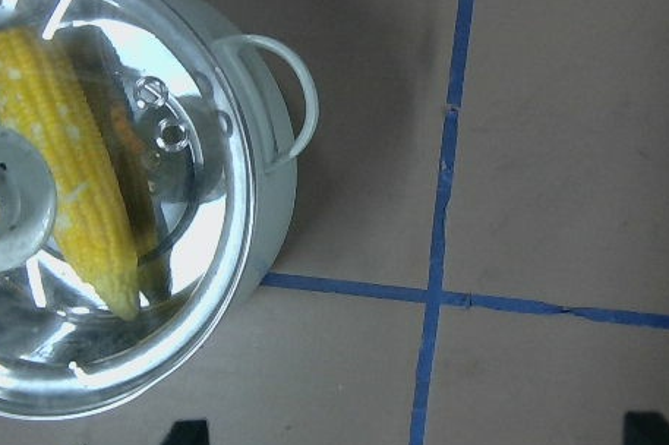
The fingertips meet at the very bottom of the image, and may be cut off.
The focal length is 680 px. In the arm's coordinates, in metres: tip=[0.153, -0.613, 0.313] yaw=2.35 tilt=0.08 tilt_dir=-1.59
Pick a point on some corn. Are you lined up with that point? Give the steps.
Corn: pixel (28, 78)
Where the gripper would land: (406, 242)
Offset right in the image ≈ -0.208 m
Offset up in the image ≈ 0.110 m
Image right, in the arm's axes = (cos(yaw), sin(yaw)) = (cos(2.35), sin(2.35)) = (-0.703, 0.711)
Image up, in the arm's axes = (-sin(yaw), cos(yaw)) = (-0.711, -0.703)
Move = offset right × image right + offset up × image up = -0.208 × (-0.703, 0.711) + 0.110 × (-0.711, -0.703) = (0.068, -0.225) m
Target = tip + move = (0.153, -0.613) + (0.068, -0.225) = (0.221, -0.838) m
Length of the move = √(0.068² + (-0.225)²) = 0.235 m
Lined up (within 0.02 m)? 0.235 ≥ 0.02, so no
